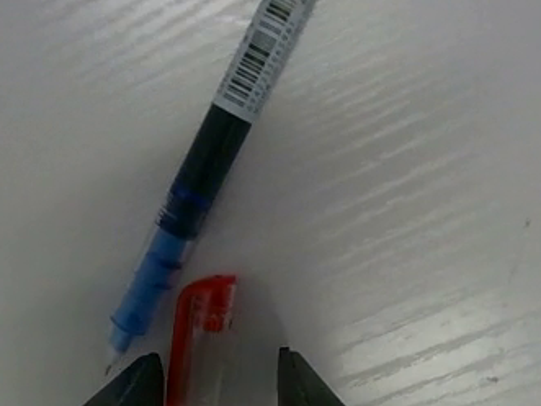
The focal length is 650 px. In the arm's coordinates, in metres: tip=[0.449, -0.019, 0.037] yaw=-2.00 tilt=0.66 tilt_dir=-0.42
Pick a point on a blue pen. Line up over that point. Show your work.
Blue pen: at (288, 4)
Where the gripper would land: (219, 362)
Offset right in the picture ≈ 0.015 m
Offset up in the picture ≈ 0.077 m
Picture right, in the arm's axes = (cos(yaw), sin(yaw)) = (cos(-2.00), sin(-2.00)) = (-0.416, -0.909)
Picture up, in the arm's axes = (-sin(yaw), cos(yaw)) = (0.909, -0.416)
Move = offset right × picture right + offset up × picture up = 0.015 × (-0.416, -0.909) + 0.077 × (0.909, -0.416) = (0.064, -0.046) m
New position = tip + move = (0.449, -0.019) + (0.064, -0.046) = (0.513, -0.065) m
Length of the move = √(0.064² + (-0.046)²) = 0.079 m
Already lined up (within 0.02 m)? 0.079 ≥ 0.02, so no
